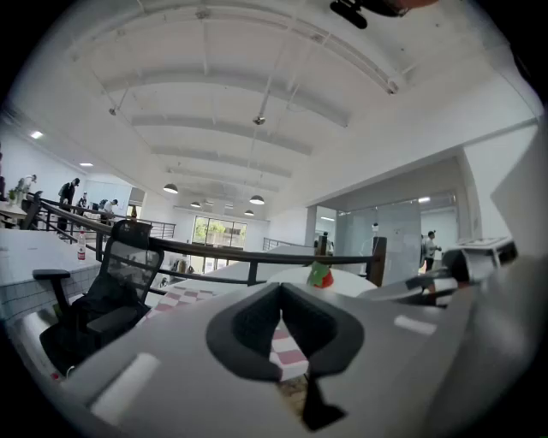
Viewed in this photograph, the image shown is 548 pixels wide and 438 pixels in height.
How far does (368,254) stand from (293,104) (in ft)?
13.922

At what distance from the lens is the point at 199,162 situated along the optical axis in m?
3.771

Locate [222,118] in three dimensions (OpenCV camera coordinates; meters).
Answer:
(-1.278, -2.389, 2.463)

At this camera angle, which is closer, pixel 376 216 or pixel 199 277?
pixel 199 277

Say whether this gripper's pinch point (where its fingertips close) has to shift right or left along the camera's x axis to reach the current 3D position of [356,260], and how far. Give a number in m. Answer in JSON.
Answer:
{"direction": "right", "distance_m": 0.892}

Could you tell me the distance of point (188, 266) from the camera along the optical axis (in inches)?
196.98

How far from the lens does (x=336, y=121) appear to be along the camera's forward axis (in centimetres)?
204.5

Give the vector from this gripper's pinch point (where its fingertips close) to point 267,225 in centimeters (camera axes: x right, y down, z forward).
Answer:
(-41.0, 21.4, 570.4)

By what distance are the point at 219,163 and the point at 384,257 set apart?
479.2cm

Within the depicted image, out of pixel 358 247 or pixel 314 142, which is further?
pixel 358 247

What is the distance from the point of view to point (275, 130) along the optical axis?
277.1cm

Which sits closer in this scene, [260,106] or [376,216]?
[260,106]

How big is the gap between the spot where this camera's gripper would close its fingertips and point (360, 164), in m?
2.389

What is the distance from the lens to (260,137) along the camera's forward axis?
292.2 cm

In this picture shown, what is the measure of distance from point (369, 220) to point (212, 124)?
16.694 feet

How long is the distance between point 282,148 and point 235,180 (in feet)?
7.658

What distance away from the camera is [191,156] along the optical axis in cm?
343.5

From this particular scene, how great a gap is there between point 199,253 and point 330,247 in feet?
13.603

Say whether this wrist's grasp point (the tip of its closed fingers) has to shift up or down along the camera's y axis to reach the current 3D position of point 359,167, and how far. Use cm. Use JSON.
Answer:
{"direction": "up", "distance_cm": 92.5}

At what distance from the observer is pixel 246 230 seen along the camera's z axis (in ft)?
17.963

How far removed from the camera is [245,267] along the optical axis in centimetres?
222.4

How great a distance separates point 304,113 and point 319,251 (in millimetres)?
2939

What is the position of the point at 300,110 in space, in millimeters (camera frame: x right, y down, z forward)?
(446, -2064, 2006)

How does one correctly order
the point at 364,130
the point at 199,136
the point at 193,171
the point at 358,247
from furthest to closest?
the point at 193,171 > the point at 358,247 > the point at 199,136 > the point at 364,130

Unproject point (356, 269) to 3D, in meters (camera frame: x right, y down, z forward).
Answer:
(2.383, 1.479, 3.364)

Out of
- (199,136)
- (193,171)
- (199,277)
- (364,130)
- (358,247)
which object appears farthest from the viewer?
(193,171)

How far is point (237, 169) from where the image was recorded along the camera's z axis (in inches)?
165.50
